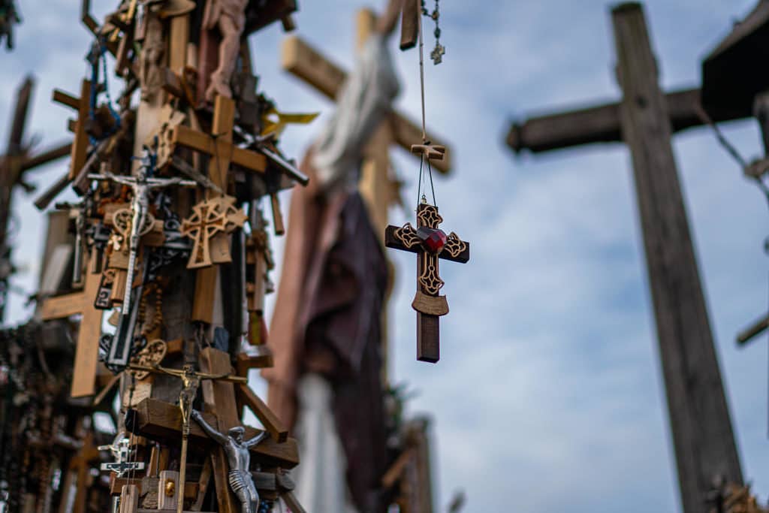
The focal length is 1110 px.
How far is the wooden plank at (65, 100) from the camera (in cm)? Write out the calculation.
Opposite edges: (51, 94), (80, 105)
True size ≈ 13.6 cm
Size in pixels = √((80 - 51)² + (105 - 94)²) = 31 px
Distance from the camera = focal length · true size / size in pixels = 1110 · 13.6 / 31 = 487.0 cm
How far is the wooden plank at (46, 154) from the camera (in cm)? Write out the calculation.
Opposite edges: (21, 165), (71, 148)
True size ≈ 35.5 cm
Size in pixels = √((71 - 21)² + (165 - 148)²) = 53 px
Distance from the camera = focal length · true size / size in pixels = 1110 · 35.5 / 53 = 743.5 cm
